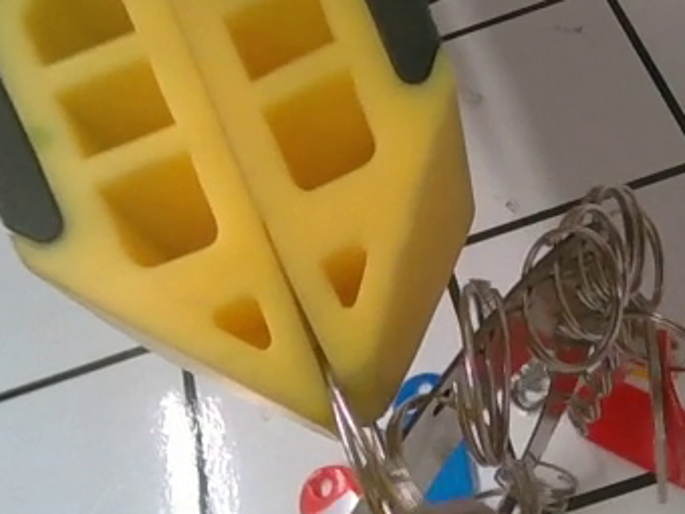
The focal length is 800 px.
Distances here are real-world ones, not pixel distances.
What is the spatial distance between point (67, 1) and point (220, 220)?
0.030 metres

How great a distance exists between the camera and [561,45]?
319 millimetres

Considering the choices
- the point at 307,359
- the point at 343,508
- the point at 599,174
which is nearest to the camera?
the point at 307,359

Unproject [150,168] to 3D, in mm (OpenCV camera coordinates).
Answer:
(-20, -9, 85)

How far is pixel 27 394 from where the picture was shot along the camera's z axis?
306 mm

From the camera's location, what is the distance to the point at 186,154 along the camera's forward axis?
0.085 m

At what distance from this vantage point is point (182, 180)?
88 mm

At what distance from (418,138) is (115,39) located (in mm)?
38

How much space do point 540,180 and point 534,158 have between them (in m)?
0.011

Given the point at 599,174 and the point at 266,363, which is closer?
the point at 266,363

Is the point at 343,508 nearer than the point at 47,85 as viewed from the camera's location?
No

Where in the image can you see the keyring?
(357, 446)

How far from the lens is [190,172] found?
0.087 m

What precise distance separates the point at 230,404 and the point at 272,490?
0.036m

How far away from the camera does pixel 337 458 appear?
25.8cm

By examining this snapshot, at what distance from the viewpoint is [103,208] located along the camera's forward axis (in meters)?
0.085

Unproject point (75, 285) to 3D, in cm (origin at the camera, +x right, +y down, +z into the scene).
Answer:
(-2.7, 0.3, 8.5)

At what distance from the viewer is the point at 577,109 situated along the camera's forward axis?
301 millimetres
